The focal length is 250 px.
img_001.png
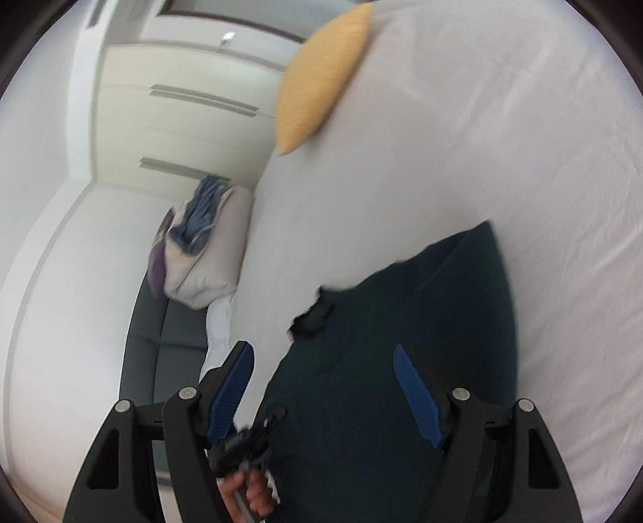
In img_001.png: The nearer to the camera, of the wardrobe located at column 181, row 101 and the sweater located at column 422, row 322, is the sweater.
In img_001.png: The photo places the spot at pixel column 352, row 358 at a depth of 22.9 cm.
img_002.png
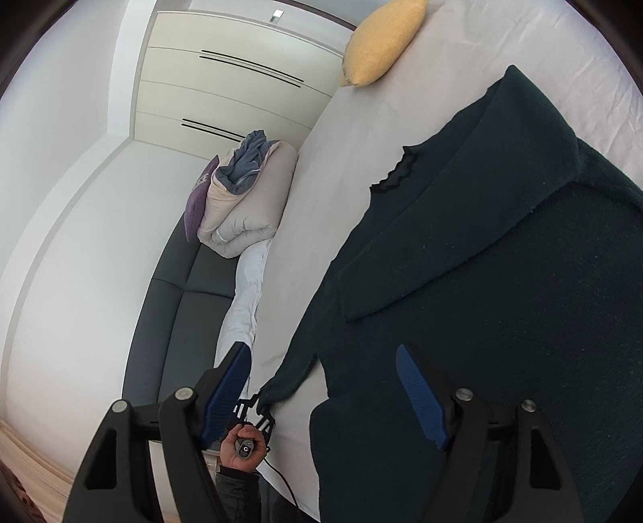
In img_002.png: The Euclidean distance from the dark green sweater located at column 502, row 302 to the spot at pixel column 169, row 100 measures 276.7 cm.
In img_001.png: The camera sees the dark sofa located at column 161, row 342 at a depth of 128.5 cm.
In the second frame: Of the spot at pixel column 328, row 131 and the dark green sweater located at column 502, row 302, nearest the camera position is the dark green sweater located at column 502, row 302.
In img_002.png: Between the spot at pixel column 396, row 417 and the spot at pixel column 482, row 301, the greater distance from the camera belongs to the spot at pixel column 396, row 417.
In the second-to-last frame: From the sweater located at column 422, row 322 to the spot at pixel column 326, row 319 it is 16.1 cm.
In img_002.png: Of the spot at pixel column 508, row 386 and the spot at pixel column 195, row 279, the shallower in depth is the spot at pixel column 508, row 386.
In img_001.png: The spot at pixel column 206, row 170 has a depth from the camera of 202.1 cm.
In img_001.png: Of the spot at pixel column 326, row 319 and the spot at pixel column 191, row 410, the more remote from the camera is the spot at pixel column 326, row 319.
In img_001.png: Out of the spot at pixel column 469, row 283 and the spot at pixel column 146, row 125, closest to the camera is the spot at pixel column 469, row 283.
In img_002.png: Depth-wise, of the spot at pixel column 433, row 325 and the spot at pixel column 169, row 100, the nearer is the spot at pixel column 433, row 325.
